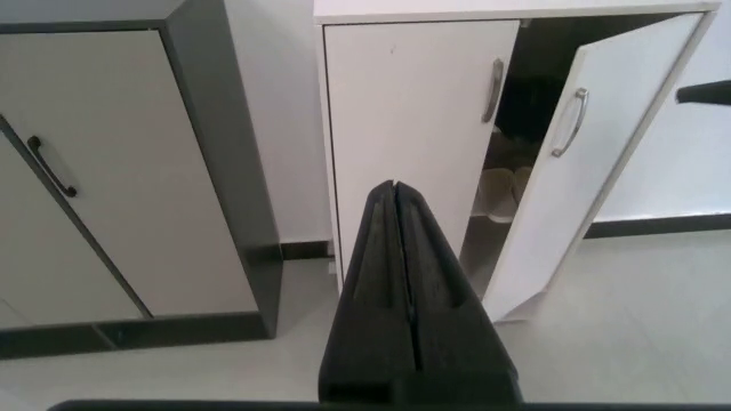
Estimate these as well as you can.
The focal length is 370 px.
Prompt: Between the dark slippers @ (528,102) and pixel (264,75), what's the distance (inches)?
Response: They're about 19.5 in apart.

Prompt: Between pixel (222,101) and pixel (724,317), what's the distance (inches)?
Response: They're about 50.7 in apart.

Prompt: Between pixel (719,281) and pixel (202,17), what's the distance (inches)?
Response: They're about 54.3 in apart.

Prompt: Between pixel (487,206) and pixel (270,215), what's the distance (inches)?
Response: They're about 20.3 in apart.

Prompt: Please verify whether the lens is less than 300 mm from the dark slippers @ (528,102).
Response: No.

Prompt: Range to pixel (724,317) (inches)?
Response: That's 37.2 in.

